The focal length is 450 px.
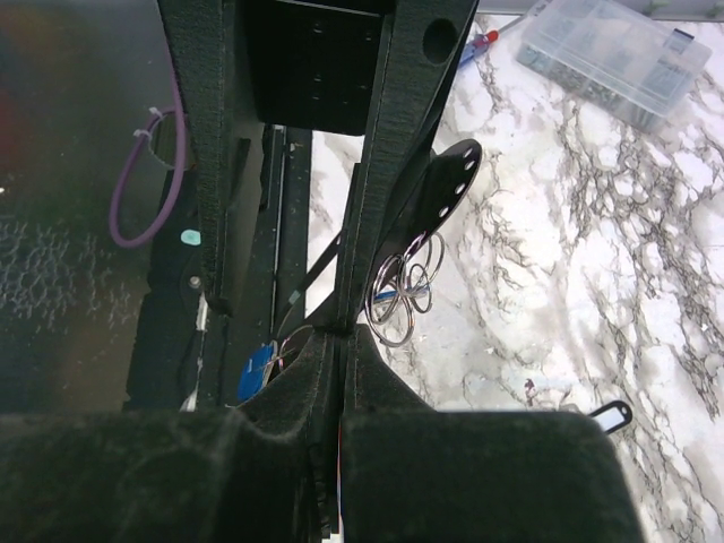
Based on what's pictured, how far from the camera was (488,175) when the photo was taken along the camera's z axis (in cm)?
50.3

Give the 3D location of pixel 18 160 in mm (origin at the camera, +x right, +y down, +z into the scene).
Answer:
(-383, -127, 484)

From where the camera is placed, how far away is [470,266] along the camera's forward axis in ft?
1.50

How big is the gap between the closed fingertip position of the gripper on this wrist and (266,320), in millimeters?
291

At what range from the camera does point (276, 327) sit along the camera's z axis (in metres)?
0.43

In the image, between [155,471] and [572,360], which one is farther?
[572,360]

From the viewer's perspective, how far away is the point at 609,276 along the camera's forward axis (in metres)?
0.46

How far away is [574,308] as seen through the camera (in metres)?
0.44

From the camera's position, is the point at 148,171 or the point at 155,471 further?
the point at 148,171

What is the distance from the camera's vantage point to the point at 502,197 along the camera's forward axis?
493 millimetres

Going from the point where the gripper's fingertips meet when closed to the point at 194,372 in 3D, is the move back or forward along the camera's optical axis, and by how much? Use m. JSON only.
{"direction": "forward", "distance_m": 0.249}

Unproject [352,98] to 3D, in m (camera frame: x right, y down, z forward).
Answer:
(-0.005, -0.061, 0.154)

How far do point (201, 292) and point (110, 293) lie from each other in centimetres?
8.8

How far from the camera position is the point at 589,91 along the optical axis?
54.9 centimetres

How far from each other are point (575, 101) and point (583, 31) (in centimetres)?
9.1

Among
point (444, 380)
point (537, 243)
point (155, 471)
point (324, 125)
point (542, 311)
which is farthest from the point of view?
point (537, 243)

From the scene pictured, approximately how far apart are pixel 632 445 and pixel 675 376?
8.5 cm

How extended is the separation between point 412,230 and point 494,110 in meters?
0.44

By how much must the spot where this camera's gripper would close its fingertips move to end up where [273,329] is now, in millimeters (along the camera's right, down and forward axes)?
(-82, 33, 275)

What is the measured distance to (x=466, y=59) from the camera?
566 millimetres

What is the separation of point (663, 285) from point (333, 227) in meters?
0.35

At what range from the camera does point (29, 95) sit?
0.52 metres

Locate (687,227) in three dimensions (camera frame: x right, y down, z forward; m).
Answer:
(0.358, -0.052, 0.487)

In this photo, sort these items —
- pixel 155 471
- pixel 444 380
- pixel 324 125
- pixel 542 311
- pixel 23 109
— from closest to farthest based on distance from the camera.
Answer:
pixel 155 471
pixel 324 125
pixel 444 380
pixel 542 311
pixel 23 109

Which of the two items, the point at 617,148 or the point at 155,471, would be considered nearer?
the point at 155,471

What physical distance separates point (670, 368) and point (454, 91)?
0.39 meters

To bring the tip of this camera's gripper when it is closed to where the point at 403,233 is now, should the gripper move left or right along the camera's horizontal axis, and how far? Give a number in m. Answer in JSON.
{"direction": "right", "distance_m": 0.020}
